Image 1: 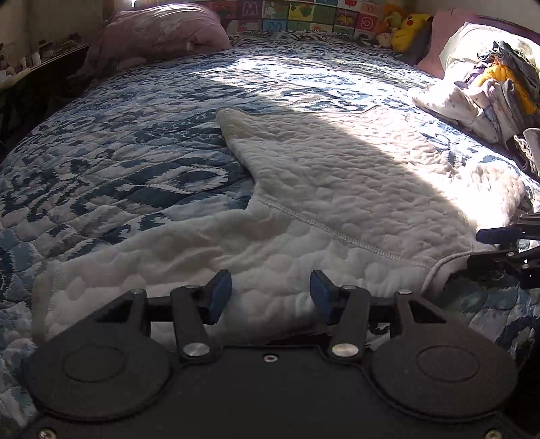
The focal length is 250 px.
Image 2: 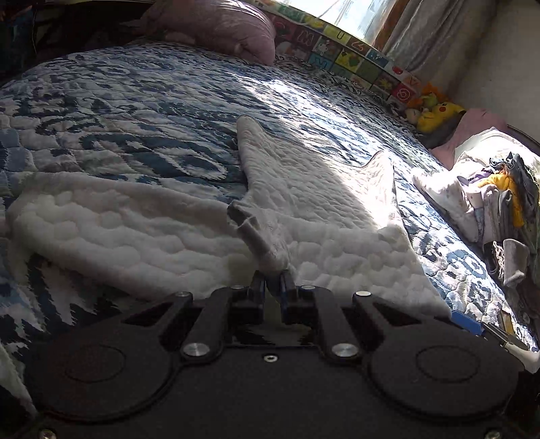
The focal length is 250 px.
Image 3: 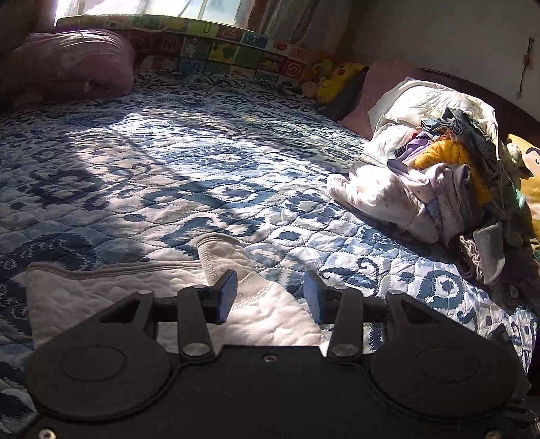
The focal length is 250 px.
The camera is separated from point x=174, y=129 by 24.3 inches.
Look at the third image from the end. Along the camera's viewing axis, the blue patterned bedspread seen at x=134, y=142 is 13.1 inches out.
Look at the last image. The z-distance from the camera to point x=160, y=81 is 45.1 inches.
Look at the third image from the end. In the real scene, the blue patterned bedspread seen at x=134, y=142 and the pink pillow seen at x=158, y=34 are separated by 35.3 inches, point to point.
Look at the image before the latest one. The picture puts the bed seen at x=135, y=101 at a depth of 13.7 inches.
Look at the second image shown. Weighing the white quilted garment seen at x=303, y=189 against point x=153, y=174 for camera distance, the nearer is point x=153, y=174.
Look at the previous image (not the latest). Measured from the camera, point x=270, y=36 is 41.5 inches away.
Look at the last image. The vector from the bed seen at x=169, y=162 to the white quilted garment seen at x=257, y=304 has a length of 14.2 inches.
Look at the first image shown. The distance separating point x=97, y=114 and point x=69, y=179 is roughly 11.7 inches.
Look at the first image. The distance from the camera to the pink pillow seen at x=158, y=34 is 31.9 inches.
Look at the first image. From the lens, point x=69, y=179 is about 10.5 inches away.
